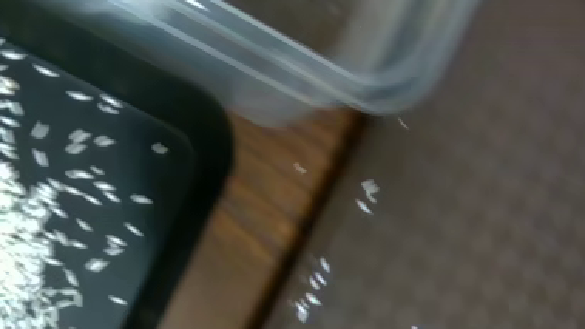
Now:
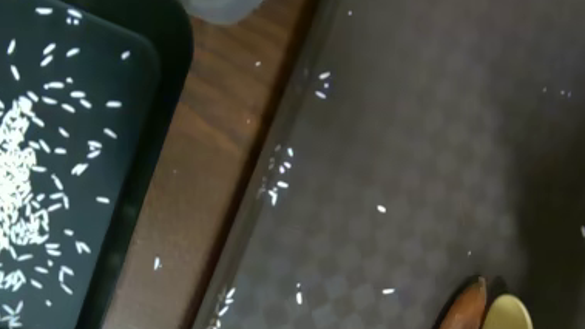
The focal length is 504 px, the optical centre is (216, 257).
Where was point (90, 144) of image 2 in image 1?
[112, 240]
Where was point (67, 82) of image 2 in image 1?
[95, 173]
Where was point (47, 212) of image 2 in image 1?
[56, 309]
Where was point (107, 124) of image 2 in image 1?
[132, 220]
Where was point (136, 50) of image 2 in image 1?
[173, 145]
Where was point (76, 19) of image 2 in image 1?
[115, 108]
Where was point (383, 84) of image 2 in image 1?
[432, 200]
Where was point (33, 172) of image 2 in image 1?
[47, 265]
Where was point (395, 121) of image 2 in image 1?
[442, 240]
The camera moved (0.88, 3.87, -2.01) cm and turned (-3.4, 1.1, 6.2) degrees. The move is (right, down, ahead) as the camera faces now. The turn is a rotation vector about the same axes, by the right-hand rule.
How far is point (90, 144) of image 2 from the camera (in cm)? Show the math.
In image 1: (112, 240)
Lens distortion: small
Corrected for the turn = (112, 240) rotated by (3.4, -1.1, -6.2) degrees = (99, 222)
Disparity in y = 222 - 144 = 78 px
Pixels from centre = 222 - 257 = -35 px
Depth = (focal length * move down - pixels from centre * move ahead) / disparity = (504 * 3.87 - (-35) * (-2.01)) / 78 = (1950.48 - 70.35) / 78 = 1880.13 / 78 = 24.1 cm
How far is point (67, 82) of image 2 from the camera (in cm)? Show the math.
In image 1: (95, 173)
Lens distortion: small
Corrected for the turn = (95, 173) rotated by (3.4, -1.1, -6.2) degrees = (73, 156)
Disparity in y = 156 - 82 = 74 px
Pixels from centre = 156 - 257 = -101 px
Depth = (focal length * move down - pixels from centre * move ahead) / disparity = (504 * 3.87 - (-101) * (-2.01)) / 74 = (1950.48 - 203.01) / 74 = 1747.47 / 74 = 23.6 cm
